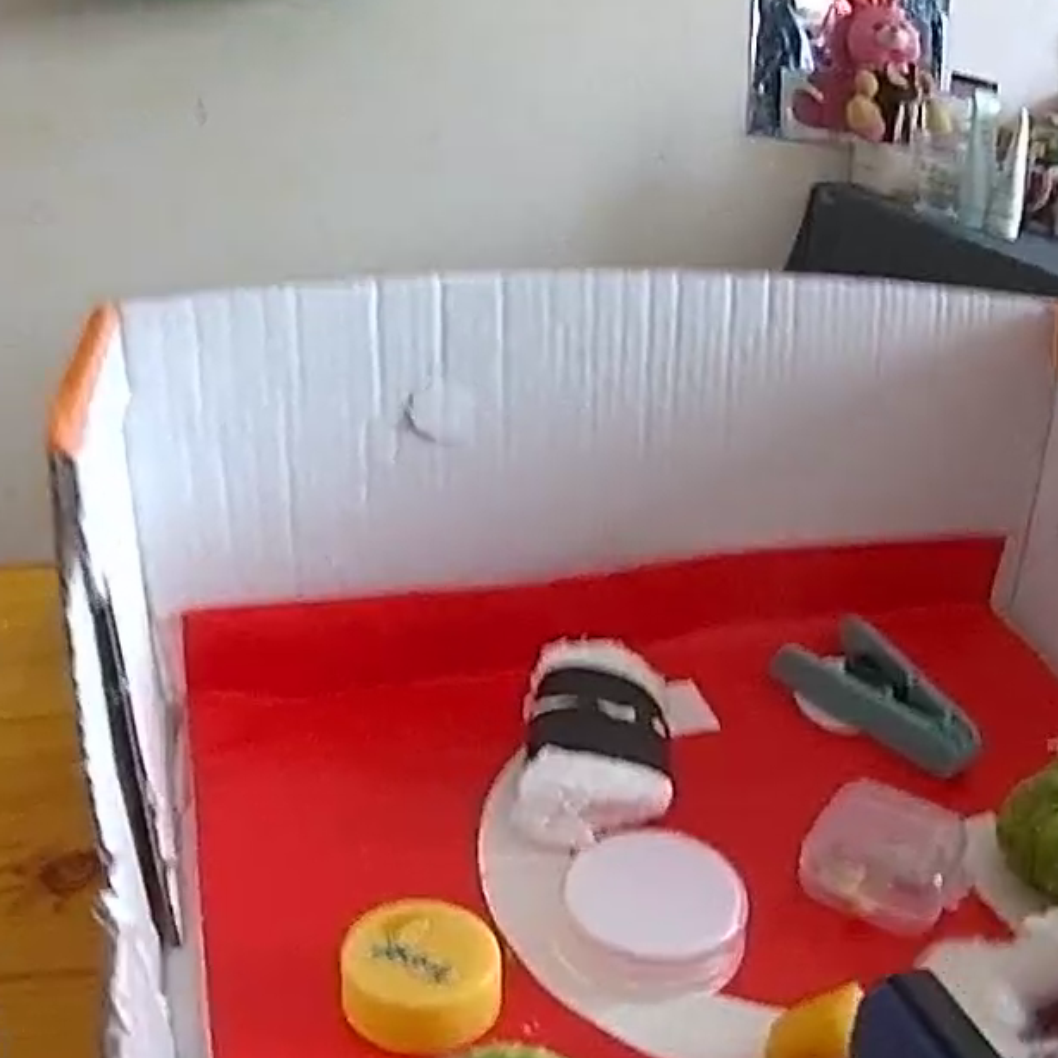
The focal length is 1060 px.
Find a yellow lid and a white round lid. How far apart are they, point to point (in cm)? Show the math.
Yellow lid: at (421, 965), depth ≈ 18.5 cm
White round lid: at (652, 896), depth ≈ 20.1 cm
Difference in the image plane ≈ 4.6 cm
Depth difference = 20.1 - 18.5 = 1.6 cm
Distance = √(difference in the image plane² + depth difference²) = √(4.6² + 1.6²) = 4.9 cm
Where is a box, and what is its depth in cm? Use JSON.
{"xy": [393, 436], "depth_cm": 25.5}
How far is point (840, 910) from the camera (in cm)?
21.0
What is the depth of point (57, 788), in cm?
25.9
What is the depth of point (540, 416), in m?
0.26
